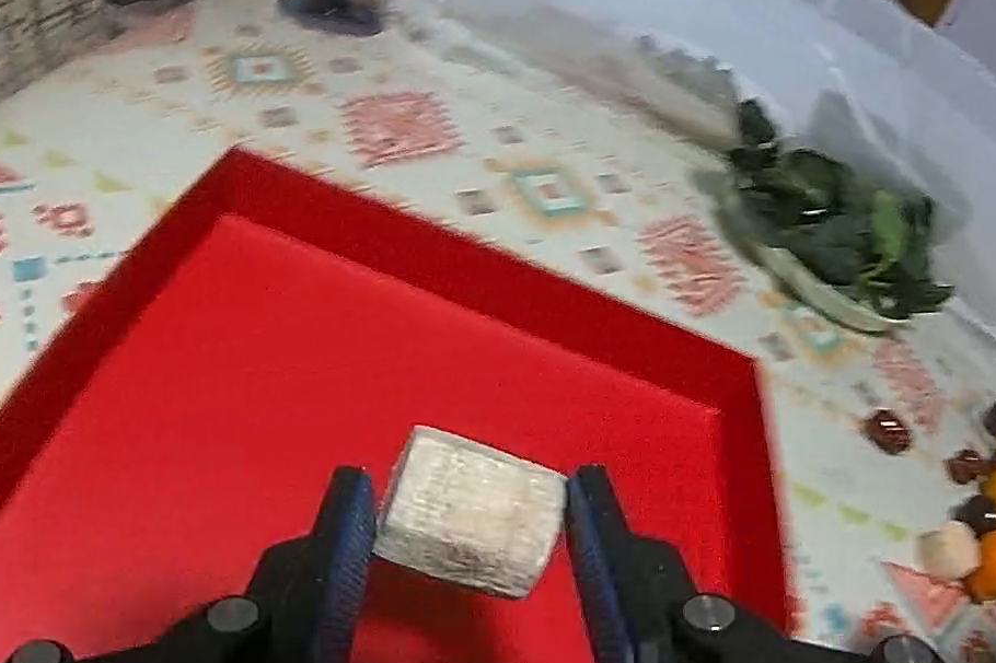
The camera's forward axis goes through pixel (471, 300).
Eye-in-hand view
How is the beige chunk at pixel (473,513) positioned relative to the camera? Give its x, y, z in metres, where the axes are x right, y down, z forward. (0.000, 0.035, 0.111)
